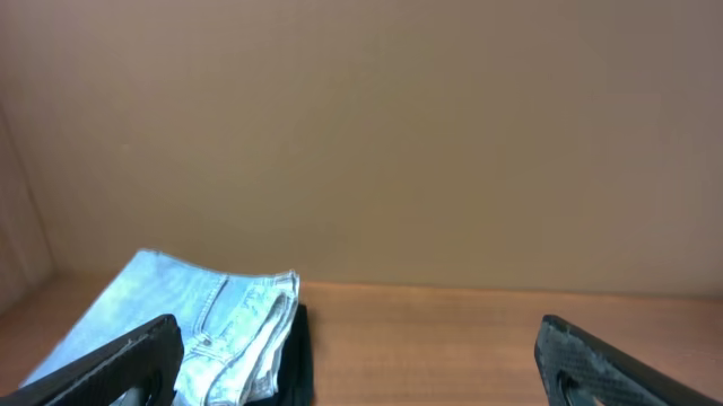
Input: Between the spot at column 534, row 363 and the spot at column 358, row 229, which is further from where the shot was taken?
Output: The spot at column 358, row 229
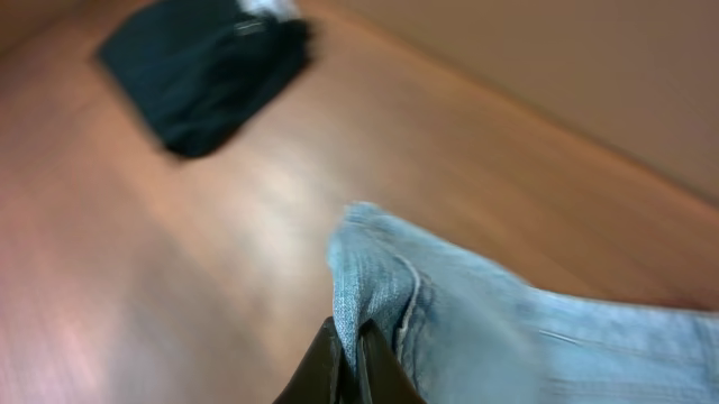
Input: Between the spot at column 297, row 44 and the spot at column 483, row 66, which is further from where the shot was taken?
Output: The spot at column 297, row 44
